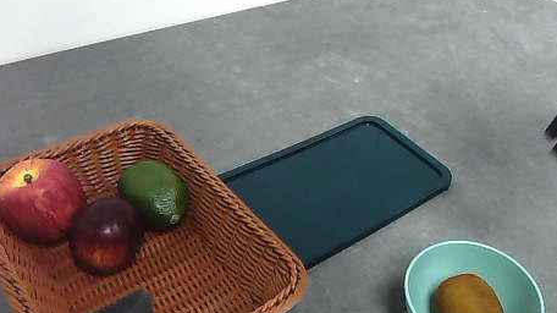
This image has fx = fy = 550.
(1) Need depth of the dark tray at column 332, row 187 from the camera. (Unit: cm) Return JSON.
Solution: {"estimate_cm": 63.9}
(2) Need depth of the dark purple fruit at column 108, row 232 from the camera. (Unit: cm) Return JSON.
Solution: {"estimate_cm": 47.7}
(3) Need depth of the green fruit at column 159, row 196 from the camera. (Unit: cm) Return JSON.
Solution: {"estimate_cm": 52.2}
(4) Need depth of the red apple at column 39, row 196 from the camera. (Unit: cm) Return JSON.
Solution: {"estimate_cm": 48.5}
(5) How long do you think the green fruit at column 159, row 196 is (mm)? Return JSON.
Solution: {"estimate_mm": 74}
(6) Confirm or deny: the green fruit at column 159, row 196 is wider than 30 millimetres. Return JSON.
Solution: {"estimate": true}
